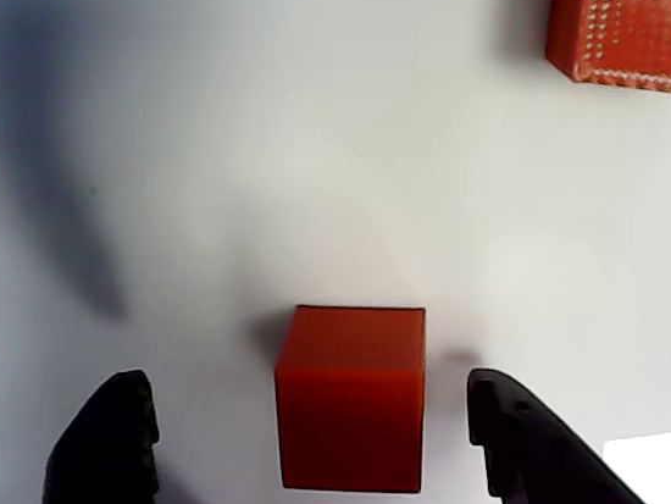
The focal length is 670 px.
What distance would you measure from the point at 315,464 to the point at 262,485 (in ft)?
0.116

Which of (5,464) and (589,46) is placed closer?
(589,46)

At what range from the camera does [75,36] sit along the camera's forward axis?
0.303 feet

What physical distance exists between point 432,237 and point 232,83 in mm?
36

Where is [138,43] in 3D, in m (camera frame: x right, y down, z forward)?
(-0.030, -0.031, 0.092)

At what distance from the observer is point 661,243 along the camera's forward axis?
9.2 cm

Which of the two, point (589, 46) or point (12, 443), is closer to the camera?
point (589, 46)

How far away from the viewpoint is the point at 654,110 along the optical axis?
0.086 metres

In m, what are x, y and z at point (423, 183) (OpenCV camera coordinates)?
(0.012, -0.010, 0.094)

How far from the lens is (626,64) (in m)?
0.070

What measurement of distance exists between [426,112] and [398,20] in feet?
0.045

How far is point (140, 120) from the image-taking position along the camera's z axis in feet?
0.314

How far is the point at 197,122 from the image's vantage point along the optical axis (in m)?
0.095

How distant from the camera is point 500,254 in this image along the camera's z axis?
0.096 metres

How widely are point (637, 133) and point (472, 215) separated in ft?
0.090

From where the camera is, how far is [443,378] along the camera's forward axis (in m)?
0.104

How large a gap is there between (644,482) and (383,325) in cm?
6.1

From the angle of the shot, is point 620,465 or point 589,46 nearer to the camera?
point 589,46

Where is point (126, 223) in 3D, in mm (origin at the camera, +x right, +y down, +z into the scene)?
(-33, -4, 101)

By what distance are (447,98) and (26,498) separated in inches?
4.83

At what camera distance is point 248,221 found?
0.099m
